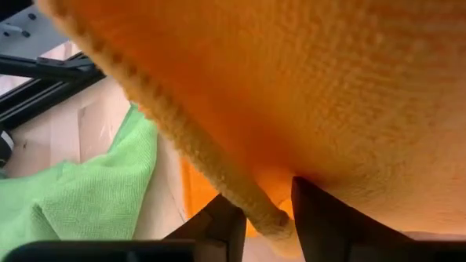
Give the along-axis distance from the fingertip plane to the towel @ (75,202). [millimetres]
86 millimetres

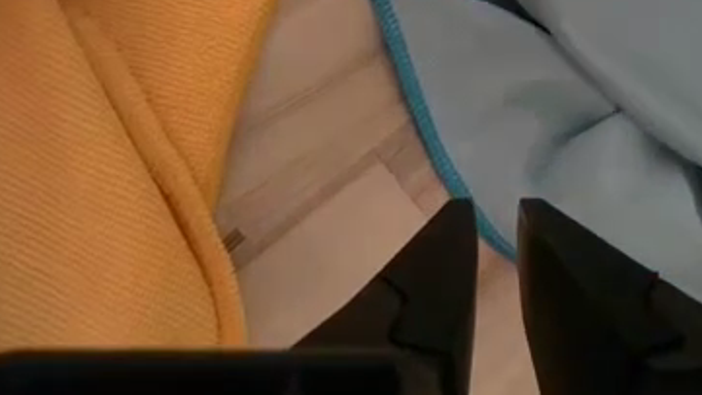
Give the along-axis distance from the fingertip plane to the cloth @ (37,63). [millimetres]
64 millimetres

